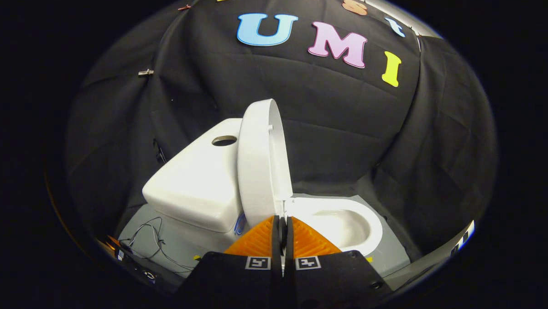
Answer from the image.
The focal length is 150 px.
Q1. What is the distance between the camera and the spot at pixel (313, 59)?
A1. 0.603 metres

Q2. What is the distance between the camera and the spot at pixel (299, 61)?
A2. 0.609 metres

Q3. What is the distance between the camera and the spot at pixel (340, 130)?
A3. 0.819 metres

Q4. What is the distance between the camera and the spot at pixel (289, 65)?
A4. 0.623 metres

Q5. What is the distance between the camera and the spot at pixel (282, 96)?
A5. 0.713 metres

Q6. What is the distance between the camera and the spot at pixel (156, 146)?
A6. 0.862 metres

